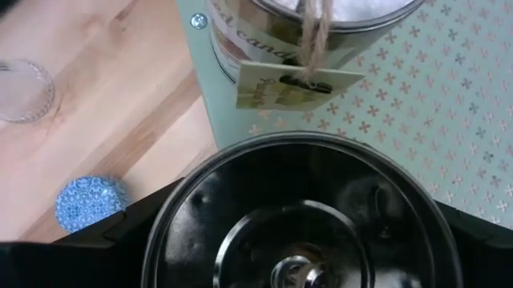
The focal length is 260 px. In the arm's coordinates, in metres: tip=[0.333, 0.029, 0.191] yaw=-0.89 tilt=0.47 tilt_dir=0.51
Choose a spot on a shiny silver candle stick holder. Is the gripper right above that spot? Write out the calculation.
Shiny silver candle stick holder: at (300, 232)
Spot straight below the gripper: (282, 191)
Error right in the picture ≈ 0.001 m
Error up in the picture ≈ -0.011 m
Picture right, in the arm's axes = (cos(yaw), sin(yaw)) = (cos(-0.89), sin(-0.89)) = (0.629, -0.777)
Picture up, in the arm's axes = (-sin(yaw), cos(yaw)) = (0.777, 0.629)
Move = error right * picture right + error up * picture up = 0.001 * (0.629, -0.777) + (-0.011) * (0.777, 0.629) = (-0.008, -0.008) m
Goal = tip + move = (0.333, 0.029) + (-0.008, -0.008) = (0.325, 0.021) m
Distance to move = sqrt((-0.008)^2 + (-0.008)^2) = 0.011 m
Lined up (within 0.02 m)? 0.011 < 0.02, so yes
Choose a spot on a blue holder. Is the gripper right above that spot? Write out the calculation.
Blue holder: at (90, 202)
Spot straight below the gripper: (282, 191)
Error right in the picture ≈ -0.162 m
Error up in the picture ≈ -0.019 m
Picture right, in the arm's axes = (cos(yaw), sin(yaw)) = (cos(-0.89), sin(-0.89)) = (0.629, -0.777)
Picture up, in the arm's axes = (-sin(yaw), cos(yaw)) = (0.777, 0.629)
Move = error right * picture right + error up * picture up = -0.162 * (0.629, -0.777) + (-0.019) * (0.777, 0.629) = (-0.117, 0.114) m
Goal = tip + move = (0.333, 0.029) + (-0.117, 0.114) = (0.216, 0.143) m
Distance to move = sqrt((-0.117)^2 + 0.114^2) = 0.163 m
Lined up (within 0.02 m)? 0.163 >= 0.02, so no
